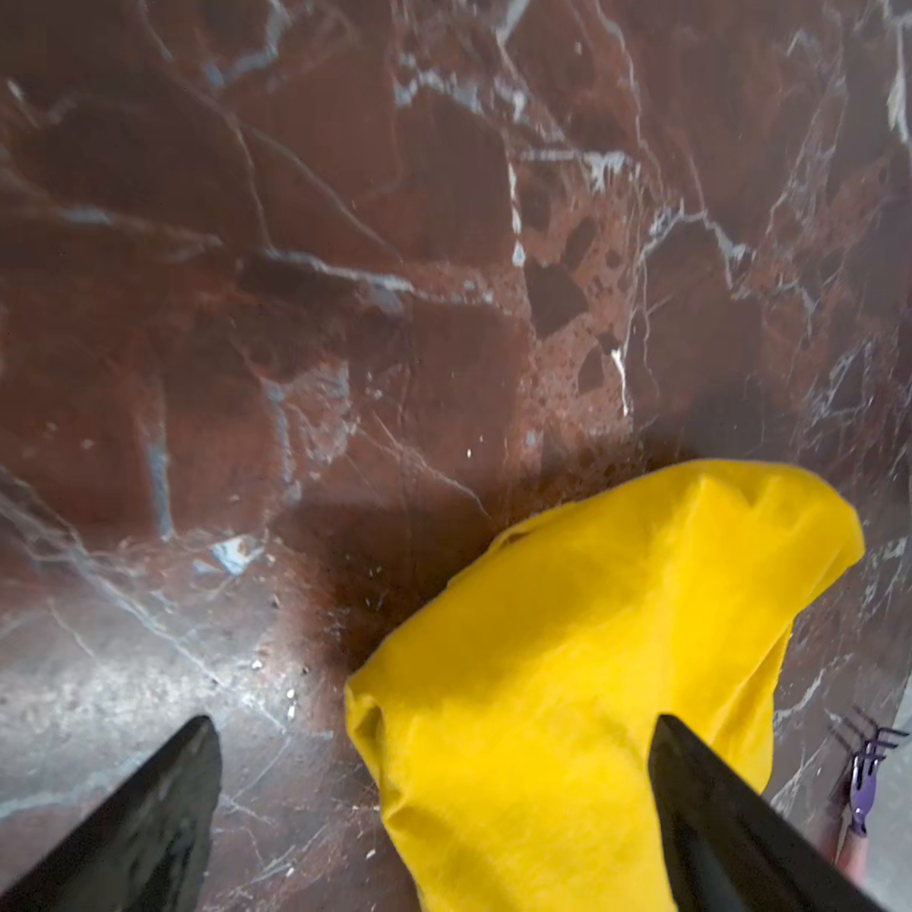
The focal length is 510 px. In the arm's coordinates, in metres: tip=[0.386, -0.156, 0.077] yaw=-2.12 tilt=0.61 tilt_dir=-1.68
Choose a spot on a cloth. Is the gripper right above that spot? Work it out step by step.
Cloth: pixel (621, 612)
Where the gripper would land: (303, 596)
Offset right in the image ≈ 0.085 m
Offset up in the image ≈ -0.009 m
Image right, in the arm's axes = (cos(yaw), sin(yaw)) = (cos(-2.12), sin(-2.12)) = (-0.522, -0.853)
Image up, in the arm's axes = (-sin(yaw), cos(yaw)) = (0.853, -0.522)
Move = offset right * image right + offset up * image up = 0.085 * (-0.522, -0.853) + (-0.009) * (0.853, -0.522) = (-0.052, -0.068) m
Goal = tip + move = (0.386, -0.156) + (-0.052, -0.068) = (0.334, -0.224) m
Length of the move = sqrt((-0.052)^2 + (-0.068)^2) = 0.086 m
Lined up (within 0.02 m)? 0.086 >= 0.02, so no
